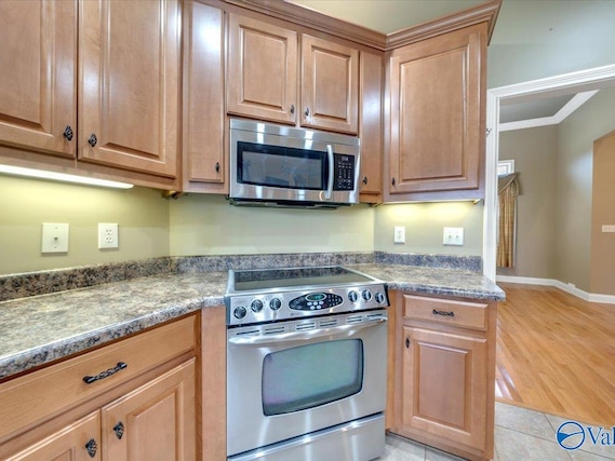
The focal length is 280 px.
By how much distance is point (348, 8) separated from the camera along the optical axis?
2014 millimetres

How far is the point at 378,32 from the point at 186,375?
6.90 ft

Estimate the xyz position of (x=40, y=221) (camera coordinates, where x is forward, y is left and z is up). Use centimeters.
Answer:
(115, 103, 3)

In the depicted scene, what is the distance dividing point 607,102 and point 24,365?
6.05 metres

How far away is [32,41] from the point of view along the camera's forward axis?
2.91 ft

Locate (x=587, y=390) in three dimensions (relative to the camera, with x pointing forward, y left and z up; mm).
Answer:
(1992, -2093, -1195)

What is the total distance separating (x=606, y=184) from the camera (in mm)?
4063

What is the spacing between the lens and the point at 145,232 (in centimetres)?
157

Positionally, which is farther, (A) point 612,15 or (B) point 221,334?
(A) point 612,15

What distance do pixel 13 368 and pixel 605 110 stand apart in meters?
6.09

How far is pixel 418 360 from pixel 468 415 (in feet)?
1.05

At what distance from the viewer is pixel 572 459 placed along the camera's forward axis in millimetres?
1418

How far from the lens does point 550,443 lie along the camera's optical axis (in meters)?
1.54

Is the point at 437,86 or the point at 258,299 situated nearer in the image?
the point at 258,299

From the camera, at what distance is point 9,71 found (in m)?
0.85

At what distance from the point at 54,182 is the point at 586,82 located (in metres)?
2.96

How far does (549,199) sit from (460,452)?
5.73 metres

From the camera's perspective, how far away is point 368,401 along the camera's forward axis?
55.7 inches

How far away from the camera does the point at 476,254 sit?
1787 millimetres

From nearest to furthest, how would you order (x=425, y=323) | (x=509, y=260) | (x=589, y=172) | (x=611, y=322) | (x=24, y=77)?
1. (x=24, y=77)
2. (x=425, y=323)
3. (x=611, y=322)
4. (x=589, y=172)
5. (x=509, y=260)

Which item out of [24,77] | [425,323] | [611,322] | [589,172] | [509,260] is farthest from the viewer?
[509,260]

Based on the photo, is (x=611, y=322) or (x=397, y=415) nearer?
(x=397, y=415)

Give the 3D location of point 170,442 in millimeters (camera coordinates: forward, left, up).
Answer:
(1033, 486, -756)
